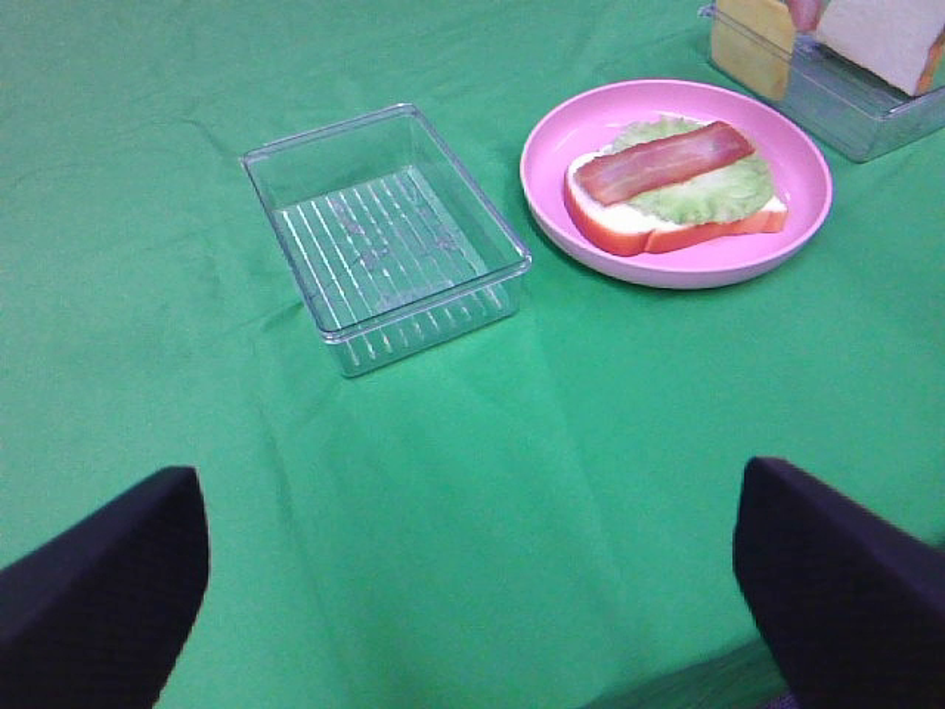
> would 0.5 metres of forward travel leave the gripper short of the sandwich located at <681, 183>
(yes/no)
No.
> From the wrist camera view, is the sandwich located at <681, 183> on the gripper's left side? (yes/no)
No.
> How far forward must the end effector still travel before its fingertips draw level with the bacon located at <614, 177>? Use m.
The remaining forward travel before the fingers are even with the bacon located at <614, 177> is 0.40 metres.
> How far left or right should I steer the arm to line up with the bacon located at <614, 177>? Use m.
In the left-right direction, the bacon located at <614, 177> is displaced from the claw by 0.11 metres right.
